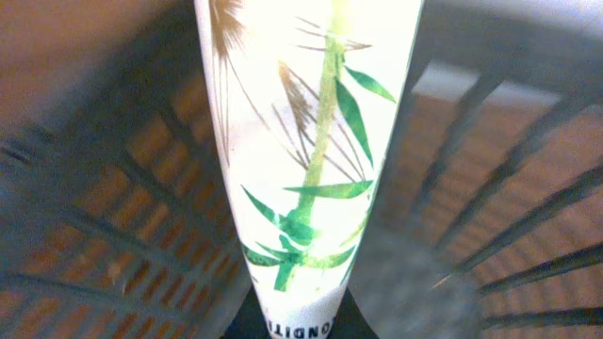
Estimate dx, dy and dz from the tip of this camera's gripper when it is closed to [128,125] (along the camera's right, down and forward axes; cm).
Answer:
(-9.1, -5.7, 6.5)

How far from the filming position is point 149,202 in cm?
18.7

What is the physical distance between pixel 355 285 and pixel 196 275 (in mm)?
147

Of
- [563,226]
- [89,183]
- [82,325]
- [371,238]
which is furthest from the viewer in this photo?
[371,238]

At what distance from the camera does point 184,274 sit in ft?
0.775

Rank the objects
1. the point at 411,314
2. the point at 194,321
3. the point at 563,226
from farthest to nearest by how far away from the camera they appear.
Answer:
the point at 411,314 → the point at 194,321 → the point at 563,226

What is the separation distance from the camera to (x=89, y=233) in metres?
0.159

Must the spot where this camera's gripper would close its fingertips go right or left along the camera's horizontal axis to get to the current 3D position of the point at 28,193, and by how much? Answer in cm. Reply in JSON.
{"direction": "left", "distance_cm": 11.7}

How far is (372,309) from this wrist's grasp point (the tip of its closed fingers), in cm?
22.1

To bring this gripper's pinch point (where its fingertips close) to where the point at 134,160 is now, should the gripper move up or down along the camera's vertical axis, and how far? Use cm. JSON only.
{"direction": "up", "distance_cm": 3.9}

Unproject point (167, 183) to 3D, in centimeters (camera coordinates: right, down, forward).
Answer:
(-8.6, 0.8, 19.3)

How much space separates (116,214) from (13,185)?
50 millimetres

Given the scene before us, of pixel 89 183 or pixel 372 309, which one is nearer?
pixel 89 183

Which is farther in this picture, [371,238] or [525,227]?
[371,238]

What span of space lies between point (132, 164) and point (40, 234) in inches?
2.02

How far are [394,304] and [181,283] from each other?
0.188 metres

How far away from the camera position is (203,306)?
0.850 feet

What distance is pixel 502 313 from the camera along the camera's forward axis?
26.0 cm

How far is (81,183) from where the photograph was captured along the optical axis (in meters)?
0.148

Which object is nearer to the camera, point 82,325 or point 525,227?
point 82,325

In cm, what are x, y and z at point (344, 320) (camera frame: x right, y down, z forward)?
(0.9, 3.2, 6.5)

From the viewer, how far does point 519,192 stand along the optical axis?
0.206m

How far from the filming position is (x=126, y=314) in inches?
7.83

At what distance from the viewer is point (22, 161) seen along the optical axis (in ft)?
0.416

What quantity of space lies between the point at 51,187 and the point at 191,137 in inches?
3.12

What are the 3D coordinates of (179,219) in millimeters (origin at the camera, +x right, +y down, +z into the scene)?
(-87, 35, 213)

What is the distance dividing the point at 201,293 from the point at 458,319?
0.745ft
